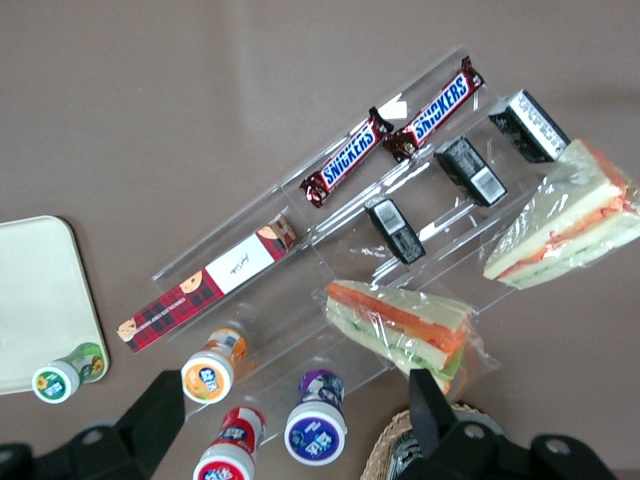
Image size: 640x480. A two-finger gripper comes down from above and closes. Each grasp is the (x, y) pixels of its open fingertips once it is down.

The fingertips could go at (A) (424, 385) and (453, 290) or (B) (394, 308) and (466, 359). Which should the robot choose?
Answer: A

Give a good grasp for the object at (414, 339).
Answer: [[402, 385], [426, 290]]

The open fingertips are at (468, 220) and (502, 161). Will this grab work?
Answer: Yes

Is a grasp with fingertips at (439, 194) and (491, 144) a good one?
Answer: Yes

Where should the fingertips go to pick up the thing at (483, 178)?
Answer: [[447, 187], [486, 156]]

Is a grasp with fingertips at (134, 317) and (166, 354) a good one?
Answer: No

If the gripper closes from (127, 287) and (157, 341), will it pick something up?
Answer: No

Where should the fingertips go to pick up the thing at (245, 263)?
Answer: [[194, 264], [224, 306]]

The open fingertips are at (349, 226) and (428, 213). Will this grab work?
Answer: Yes

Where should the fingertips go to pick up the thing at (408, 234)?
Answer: [[372, 240], [413, 214]]

